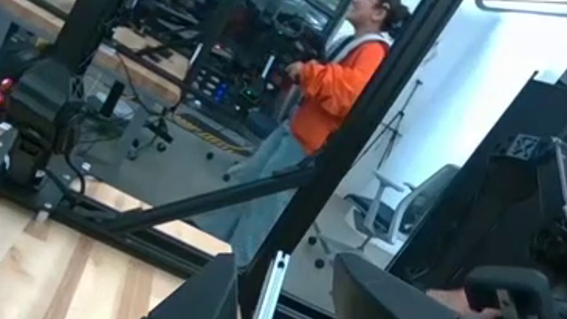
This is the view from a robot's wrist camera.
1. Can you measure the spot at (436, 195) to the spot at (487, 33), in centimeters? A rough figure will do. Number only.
129
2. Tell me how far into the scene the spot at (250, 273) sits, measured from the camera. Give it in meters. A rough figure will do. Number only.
0.72
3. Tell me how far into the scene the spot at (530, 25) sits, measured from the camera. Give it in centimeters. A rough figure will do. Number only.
371
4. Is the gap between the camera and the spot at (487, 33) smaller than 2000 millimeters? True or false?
false
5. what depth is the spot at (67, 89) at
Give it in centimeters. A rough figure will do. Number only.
61
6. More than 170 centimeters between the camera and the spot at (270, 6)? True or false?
true
